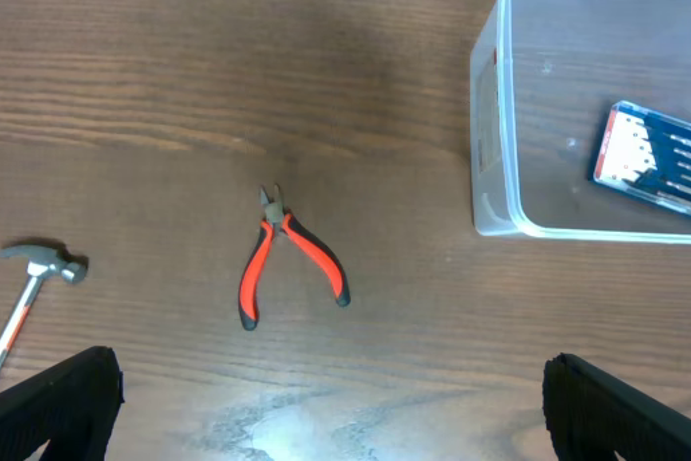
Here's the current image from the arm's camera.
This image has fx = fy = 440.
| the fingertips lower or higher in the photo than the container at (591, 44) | lower |
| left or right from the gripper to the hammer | left |
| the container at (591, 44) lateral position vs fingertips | 22 centimeters right |
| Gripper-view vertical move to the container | up |
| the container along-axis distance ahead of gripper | 34 centimeters |
